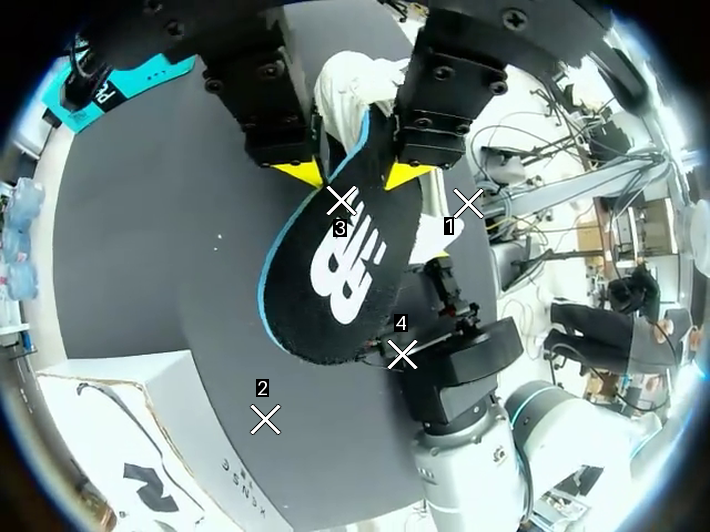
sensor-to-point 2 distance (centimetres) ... 21.6
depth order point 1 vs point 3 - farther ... point 1
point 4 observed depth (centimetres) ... 16.9
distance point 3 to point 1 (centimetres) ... 27.0
